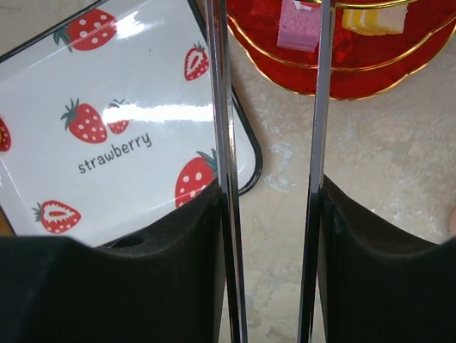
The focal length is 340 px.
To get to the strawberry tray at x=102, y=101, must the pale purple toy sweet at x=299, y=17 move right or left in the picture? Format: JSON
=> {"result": "left"}
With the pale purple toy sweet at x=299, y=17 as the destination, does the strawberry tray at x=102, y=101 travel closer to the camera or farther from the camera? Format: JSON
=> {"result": "closer"}
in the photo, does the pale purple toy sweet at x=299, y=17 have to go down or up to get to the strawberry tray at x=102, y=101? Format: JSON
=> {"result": "down"}
